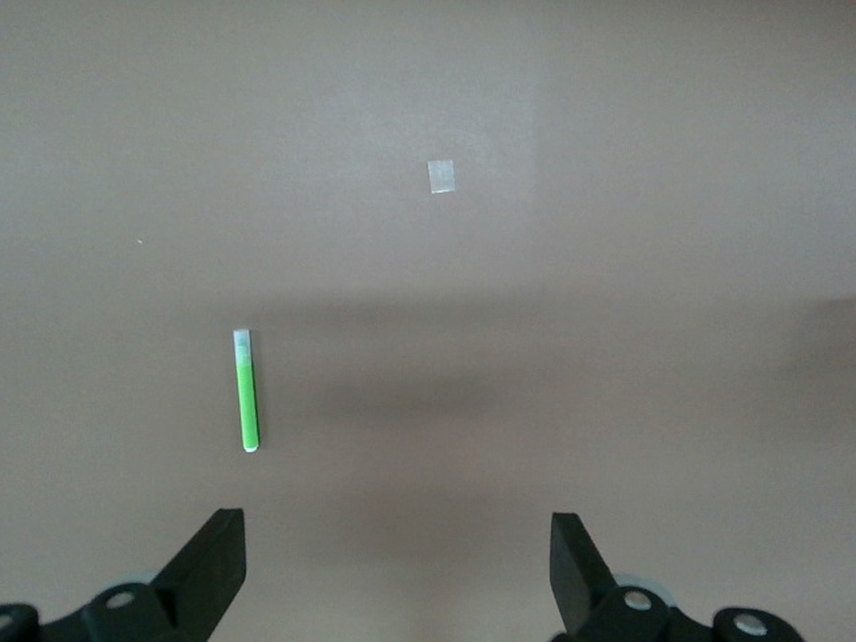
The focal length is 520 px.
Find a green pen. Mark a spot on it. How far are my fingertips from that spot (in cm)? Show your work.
Where the fingertips would meet: pixel (399, 522), depth ≈ 16.4 cm
Green pen: pixel (242, 335), depth ≈ 53.3 cm
Ahead = object depth − fingertip depth = 53.3 − 16.4 = 36.9 cm
Right of the fingertips ≈ -18.5 cm
Down from the fingertips ≈ -5.4 cm
Total distance = √(ahead² + right² + down²) = √(36.9² + (-18.5)² + (-5.4)²) = 41.6 cm
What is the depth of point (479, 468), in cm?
57.5
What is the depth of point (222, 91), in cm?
48.6
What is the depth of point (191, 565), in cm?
11.9
